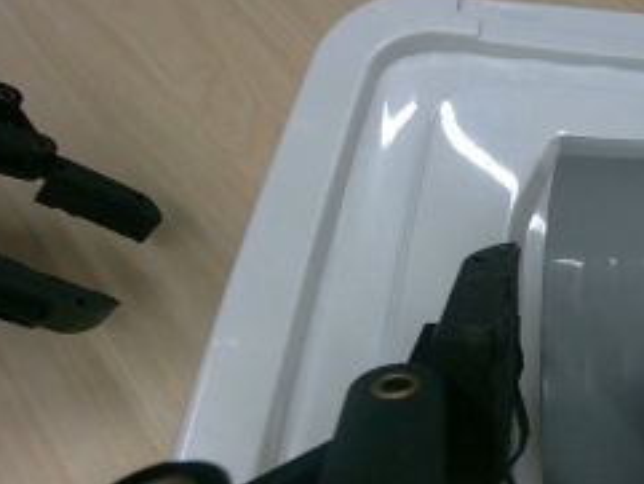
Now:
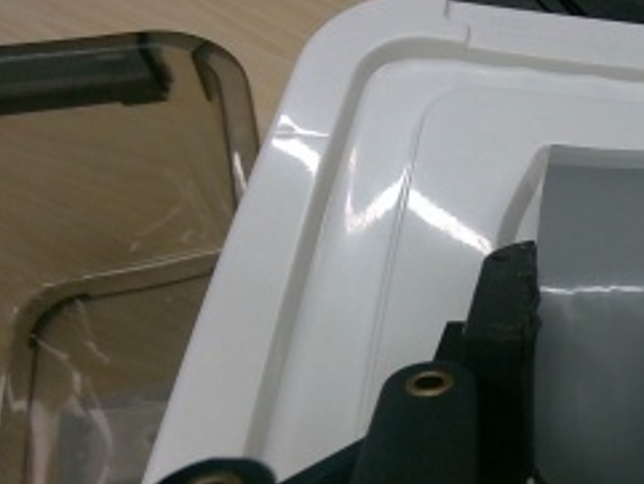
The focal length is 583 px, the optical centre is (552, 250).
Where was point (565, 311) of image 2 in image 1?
moved
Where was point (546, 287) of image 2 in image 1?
moved
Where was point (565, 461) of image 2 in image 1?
moved
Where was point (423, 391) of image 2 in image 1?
on the gripper
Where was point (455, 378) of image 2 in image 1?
on the gripper
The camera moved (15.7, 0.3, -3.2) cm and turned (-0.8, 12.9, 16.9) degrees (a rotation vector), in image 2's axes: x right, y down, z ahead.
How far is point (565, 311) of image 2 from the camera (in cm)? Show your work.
Same point in image 1: it moved, so can't triangulate
Depth ≈ 8.9 cm
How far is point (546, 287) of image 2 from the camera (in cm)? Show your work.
Same point in image 1: it moved, so can't triangulate
Depth ≈ 9.0 cm
